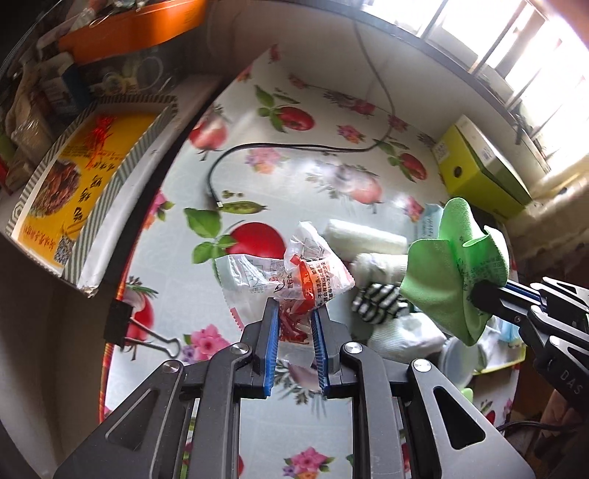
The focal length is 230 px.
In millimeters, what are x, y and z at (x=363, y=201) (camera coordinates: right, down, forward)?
(102, -66, 312)

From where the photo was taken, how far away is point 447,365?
0.184 m

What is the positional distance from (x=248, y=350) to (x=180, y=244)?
0.628ft

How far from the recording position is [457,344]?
19.5 centimetres

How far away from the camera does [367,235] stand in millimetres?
250

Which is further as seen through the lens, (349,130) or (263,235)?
(349,130)

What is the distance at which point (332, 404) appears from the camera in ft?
0.665

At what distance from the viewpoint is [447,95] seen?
330 mm

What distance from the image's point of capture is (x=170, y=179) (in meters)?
0.237

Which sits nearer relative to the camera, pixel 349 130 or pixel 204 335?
pixel 204 335

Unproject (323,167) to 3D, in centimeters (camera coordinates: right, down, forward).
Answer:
(4.5, -11.8, 32.0)

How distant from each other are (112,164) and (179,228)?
18.0cm

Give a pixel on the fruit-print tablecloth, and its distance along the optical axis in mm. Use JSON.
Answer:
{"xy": [258, 122], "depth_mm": 323}

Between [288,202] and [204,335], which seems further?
[288,202]

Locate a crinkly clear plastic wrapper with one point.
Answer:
[313,273]

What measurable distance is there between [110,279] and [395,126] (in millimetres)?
601

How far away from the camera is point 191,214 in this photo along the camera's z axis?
9.74 inches

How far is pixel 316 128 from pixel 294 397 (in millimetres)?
397

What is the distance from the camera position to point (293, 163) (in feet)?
1.015
